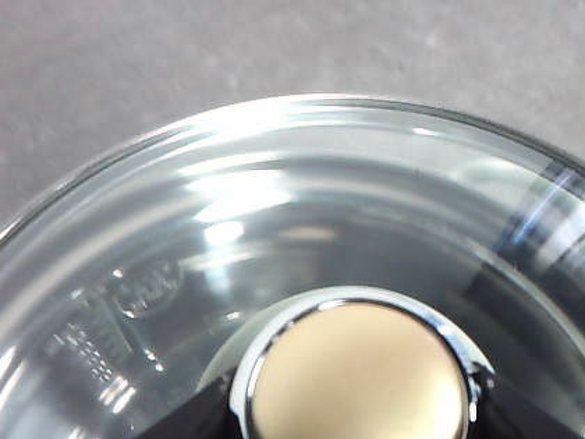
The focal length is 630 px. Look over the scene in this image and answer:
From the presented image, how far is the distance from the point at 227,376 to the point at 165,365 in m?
0.068

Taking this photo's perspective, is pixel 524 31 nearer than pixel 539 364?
No

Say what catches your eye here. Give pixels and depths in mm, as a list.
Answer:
- knob (358,428): 101 mm

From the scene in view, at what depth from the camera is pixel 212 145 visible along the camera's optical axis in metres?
0.187

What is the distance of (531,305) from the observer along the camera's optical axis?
0.173 meters

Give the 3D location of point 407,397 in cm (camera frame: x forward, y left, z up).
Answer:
(10.3, -1.9, -3.0)

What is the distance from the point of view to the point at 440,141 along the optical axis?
0.185 metres

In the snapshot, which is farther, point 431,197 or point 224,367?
point 431,197

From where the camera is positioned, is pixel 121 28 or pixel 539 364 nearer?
pixel 539 364

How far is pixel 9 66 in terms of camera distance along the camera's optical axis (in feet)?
1.560

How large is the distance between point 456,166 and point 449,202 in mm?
11

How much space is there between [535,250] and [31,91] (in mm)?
389

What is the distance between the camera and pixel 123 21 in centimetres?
50.0

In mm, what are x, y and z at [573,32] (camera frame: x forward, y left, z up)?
(485, -218, 146)

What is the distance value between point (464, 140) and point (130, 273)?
104 mm

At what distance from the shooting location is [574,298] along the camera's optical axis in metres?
0.168

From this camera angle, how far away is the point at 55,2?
0.515 m

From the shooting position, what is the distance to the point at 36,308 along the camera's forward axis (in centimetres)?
17.8
